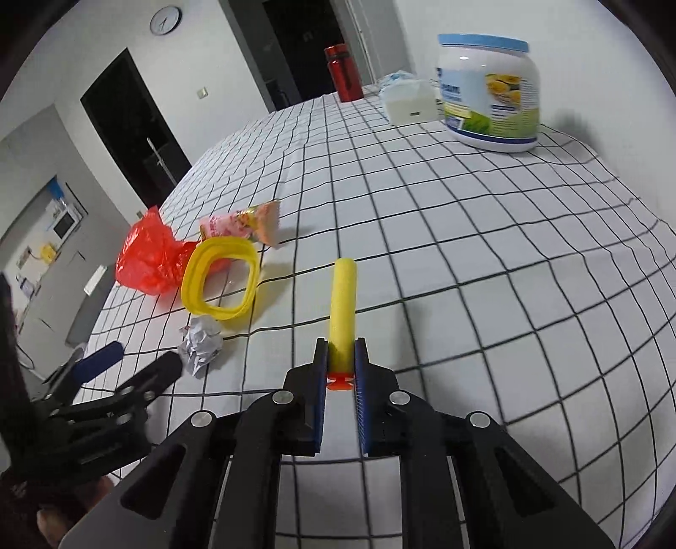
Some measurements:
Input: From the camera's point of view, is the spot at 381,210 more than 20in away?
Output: no
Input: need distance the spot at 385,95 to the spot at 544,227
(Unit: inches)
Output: about 12.9in
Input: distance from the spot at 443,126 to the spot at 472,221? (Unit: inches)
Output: about 10.0in
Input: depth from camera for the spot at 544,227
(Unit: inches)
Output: about 6.6in
